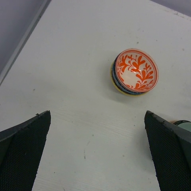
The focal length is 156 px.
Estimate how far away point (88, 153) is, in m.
0.377
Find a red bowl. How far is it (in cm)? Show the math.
Position in the image: (135, 71)
Endpoints: (111, 72), (158, 72)
Apparent span = 158 - 111 = 47 px
Real span: about 11.9 cm
Distance from the camera = focal length * real span / apparent span = 156 * 11.9 / 47 = 39.5 cm
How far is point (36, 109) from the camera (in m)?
0.387
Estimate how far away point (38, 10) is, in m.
0.487
